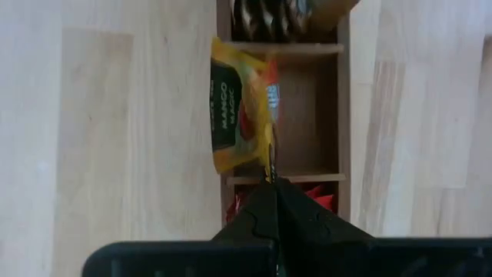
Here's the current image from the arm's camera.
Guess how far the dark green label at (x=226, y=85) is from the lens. Roughly 4 in from the viewpoint.
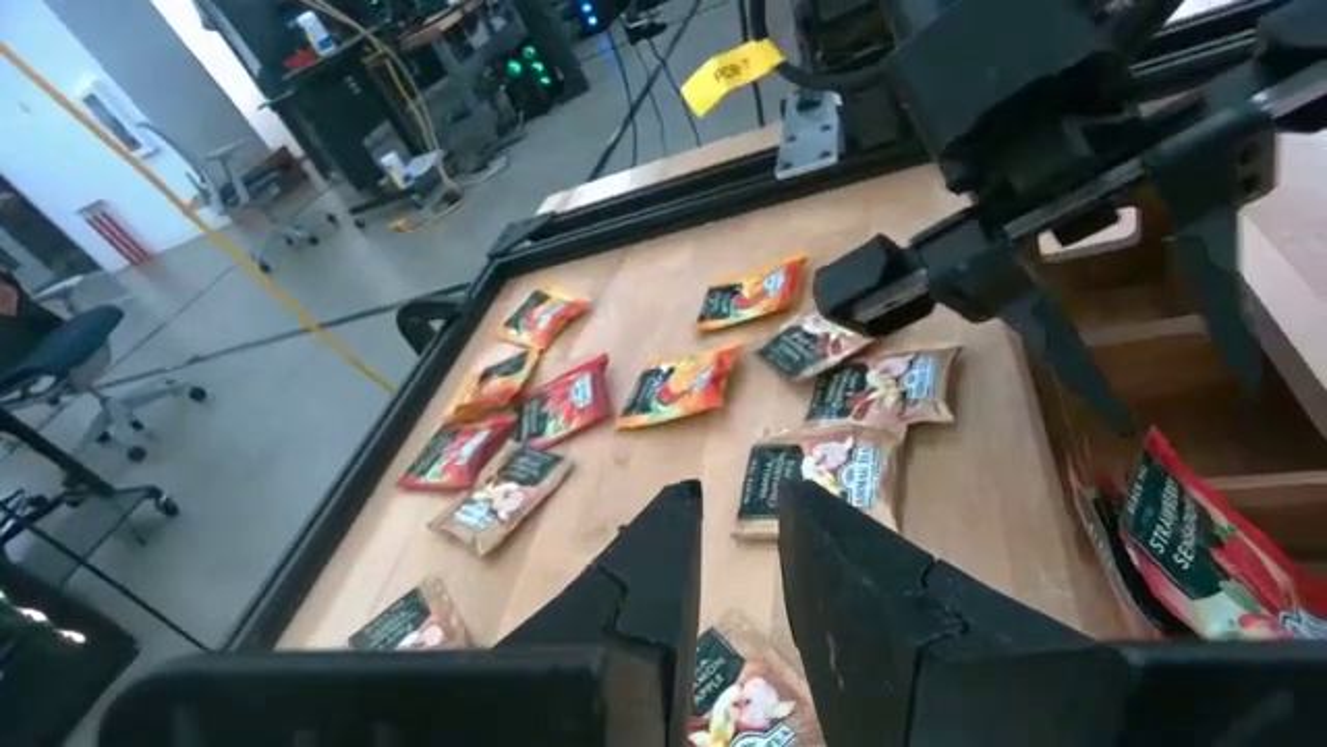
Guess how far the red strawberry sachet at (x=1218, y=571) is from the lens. Roughly 7 in from the viewpoint.
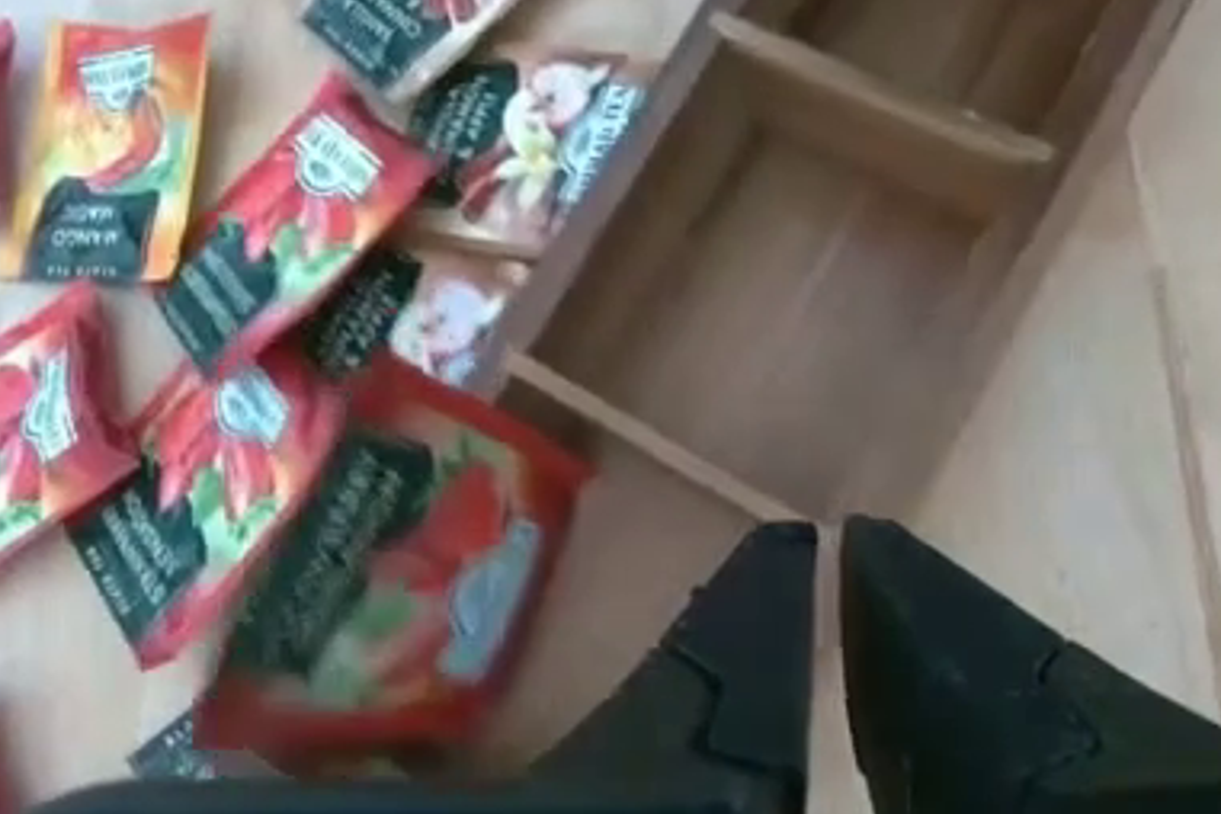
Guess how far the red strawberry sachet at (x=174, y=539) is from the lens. Roughly 10 in from the viewpoint.
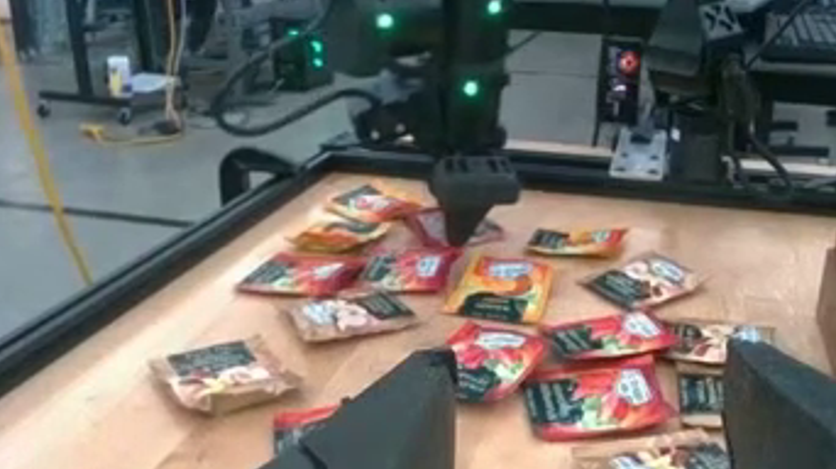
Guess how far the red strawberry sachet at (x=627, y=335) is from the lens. Roughly 19 in from the viewpoint.
